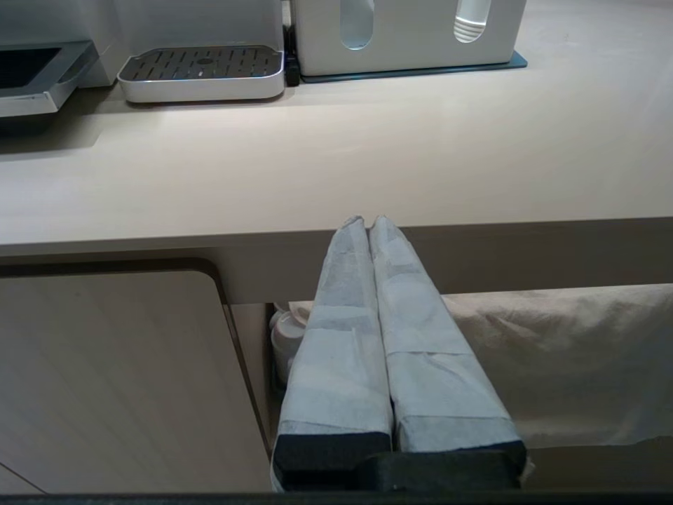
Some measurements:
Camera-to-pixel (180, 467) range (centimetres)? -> 72.6
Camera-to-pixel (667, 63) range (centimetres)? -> 60.2
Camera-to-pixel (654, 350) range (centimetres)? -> 72.2
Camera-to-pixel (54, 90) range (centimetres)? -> 43.1
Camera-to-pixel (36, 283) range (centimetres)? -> 39.6
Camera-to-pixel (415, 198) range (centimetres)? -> 40.7
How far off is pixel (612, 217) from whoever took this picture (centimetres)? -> 39.1
